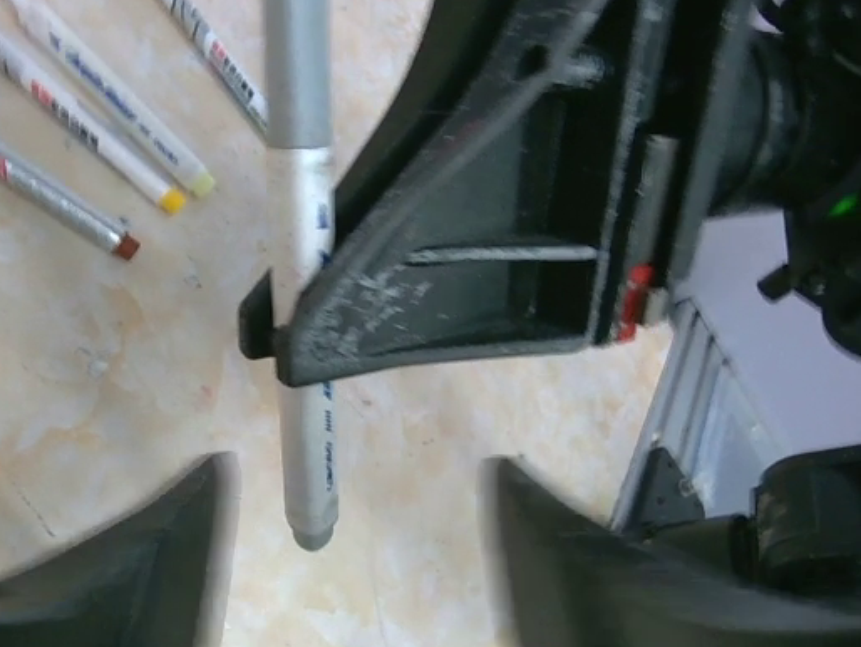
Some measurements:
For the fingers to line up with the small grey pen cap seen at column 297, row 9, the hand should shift 0.4 inches left.
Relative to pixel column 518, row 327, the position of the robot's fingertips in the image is lower.
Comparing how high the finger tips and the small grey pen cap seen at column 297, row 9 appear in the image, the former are lower.
